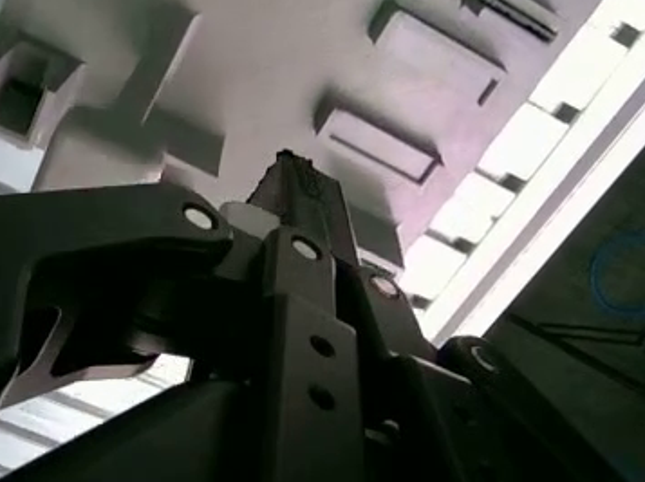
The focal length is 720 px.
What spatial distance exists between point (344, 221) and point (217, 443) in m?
0.079

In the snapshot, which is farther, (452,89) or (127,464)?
(452,89)

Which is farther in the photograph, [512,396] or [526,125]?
[526,125]

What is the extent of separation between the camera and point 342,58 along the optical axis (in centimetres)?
30.9

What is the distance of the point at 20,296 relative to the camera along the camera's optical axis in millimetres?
81

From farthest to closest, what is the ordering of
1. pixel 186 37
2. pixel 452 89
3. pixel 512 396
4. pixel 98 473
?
pixel 452 89 > pixel 186 37 > pixel 512 396 > pixel 98 473

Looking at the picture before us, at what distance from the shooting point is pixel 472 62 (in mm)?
302

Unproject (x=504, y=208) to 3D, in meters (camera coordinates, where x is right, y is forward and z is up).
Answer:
(0.088, 0.359, 0.016)

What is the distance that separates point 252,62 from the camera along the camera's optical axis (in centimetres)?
30.6

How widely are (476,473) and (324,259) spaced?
0.051 metres

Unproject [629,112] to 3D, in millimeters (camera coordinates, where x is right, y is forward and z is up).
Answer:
(137, 338, 58)

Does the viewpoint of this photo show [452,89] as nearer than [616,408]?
Yes

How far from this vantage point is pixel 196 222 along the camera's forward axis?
0.116 m

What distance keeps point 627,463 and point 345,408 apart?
1763 mm

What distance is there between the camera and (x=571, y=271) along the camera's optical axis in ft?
4.490

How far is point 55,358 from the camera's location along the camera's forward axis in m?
0.102

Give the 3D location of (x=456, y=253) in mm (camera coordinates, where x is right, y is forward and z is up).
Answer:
(67, 372, -6)

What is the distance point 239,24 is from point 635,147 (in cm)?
19.0

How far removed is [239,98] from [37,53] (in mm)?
88

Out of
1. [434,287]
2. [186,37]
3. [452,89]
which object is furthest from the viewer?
[434,287]

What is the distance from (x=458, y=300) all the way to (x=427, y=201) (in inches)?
2.63

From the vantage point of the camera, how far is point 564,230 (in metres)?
0.367

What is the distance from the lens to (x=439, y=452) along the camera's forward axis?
0.088m
